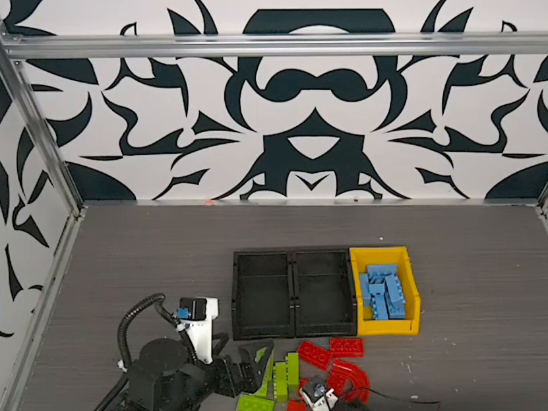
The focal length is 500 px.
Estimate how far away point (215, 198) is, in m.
1.27
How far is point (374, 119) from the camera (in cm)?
111.0
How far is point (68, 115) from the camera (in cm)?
108.7
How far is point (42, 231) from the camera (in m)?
1.14
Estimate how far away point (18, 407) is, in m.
0.93
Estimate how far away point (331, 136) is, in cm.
114.4
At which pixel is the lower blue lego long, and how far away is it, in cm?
(374, 290), 102.9 cm
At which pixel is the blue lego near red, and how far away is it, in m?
(393, 289), 1.016 m
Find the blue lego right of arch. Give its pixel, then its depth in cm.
(395, 308), 102.4 cm
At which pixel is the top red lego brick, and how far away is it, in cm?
(339, 347), 97.3 cm
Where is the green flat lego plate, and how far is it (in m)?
(268, 388), 0.915 m
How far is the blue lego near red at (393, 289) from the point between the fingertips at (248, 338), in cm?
36.2
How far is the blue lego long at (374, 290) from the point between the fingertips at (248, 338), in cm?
34.4
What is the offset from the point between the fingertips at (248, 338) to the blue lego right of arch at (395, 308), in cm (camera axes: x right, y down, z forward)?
28.3, -2.4, 23.5
